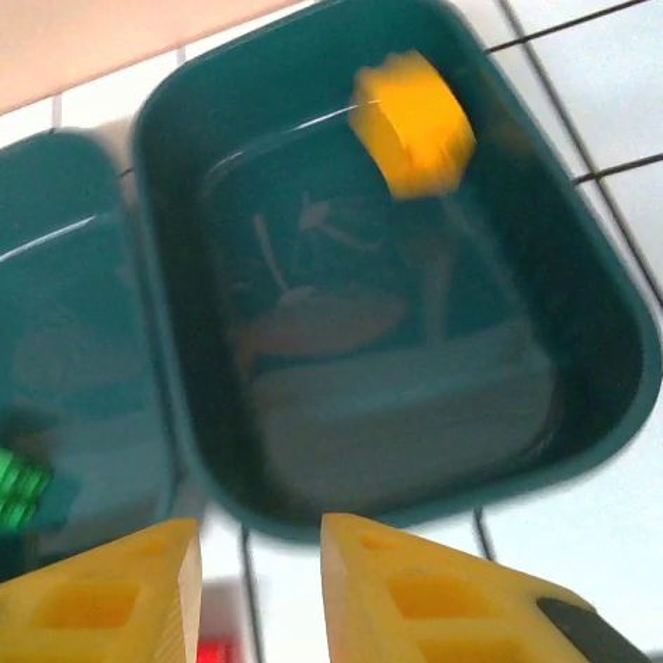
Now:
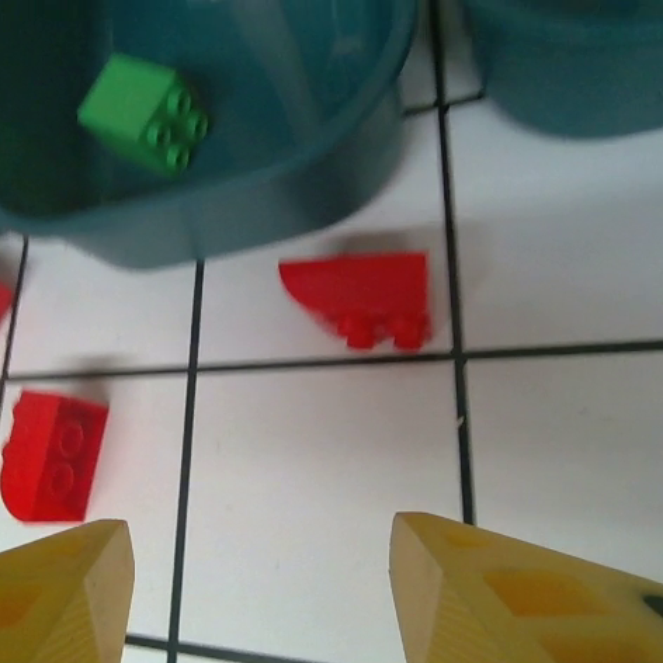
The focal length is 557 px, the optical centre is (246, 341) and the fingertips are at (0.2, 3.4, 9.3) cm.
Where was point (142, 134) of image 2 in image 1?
out of view
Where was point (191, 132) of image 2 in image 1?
[33, 492]
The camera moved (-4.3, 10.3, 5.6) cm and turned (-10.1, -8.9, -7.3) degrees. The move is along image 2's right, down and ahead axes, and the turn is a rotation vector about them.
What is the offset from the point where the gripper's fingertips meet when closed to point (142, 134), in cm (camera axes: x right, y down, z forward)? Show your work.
Same point in image 1: out of view, so can't triangulate
Depth ≈ 22.2 cm
Right of the camera = (x - centre x) × depth / focal length = (142 - 246) × 22.2 / 557 = -4.1 cm
Down from the camera = (y - centre y) × depth / focal length = (134 - 341) × 22.2 / 557 = -8.3 cm
Offset = (right, down, depth) - fingertips = (-4.1, -8.3, 22.2) - (0.2, 3.4, 9.3) = (-4.3, -11.7, 12.9) cm
Between the fingers? no
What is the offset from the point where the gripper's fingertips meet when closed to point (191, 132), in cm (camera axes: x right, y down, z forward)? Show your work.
Same point in image 1: (33, 492)
Lens distortion: small
Corrected for the turn = (33, 492) rotated by (10.1, 8.9, 7.3) degrees = (122, 365)
Shift in y = 365 - 132 = 233 px
Pixels from centre = 365 - 341 = 24 px
Depth = (focal length × move down - pixels from centre × move ahead) / shift = (557 × 10.3 - 24 × 5.6) / 233 = (5737.1 - 134.4) / 233 = 5602.7 / 233 = 24.0 cm
Right of the camera = (x - centre x) × depth / focal length = (191 - 246) × 24.0 / 557 = -2.4 cm
Down from the camera = (y - centre y) × depth / focal length = (132 - 341) × 24.0 / 557 = -9.0 cm
Offset = (right, down, depth) - fingertips = (-2.4, -9.0, 24.0) - (0.2, 3.4, 9.3) = (-2.6, -12.4, 14.7) cm
Between the fingers? no
